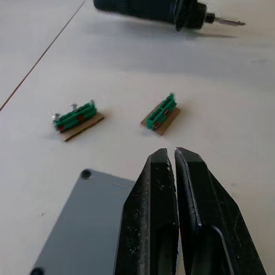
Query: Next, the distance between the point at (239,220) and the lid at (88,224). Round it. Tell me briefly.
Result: Looks like 0.10 m.
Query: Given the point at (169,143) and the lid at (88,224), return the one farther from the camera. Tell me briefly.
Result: The point at (169,143), I'd say.
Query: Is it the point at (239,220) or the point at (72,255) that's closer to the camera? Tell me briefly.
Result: Looks like the point at (239,220).
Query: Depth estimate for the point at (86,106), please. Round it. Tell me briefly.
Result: Looks like 0.25 m.
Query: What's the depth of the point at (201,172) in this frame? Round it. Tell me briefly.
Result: Roughly 0.07 m from the viewpoint.
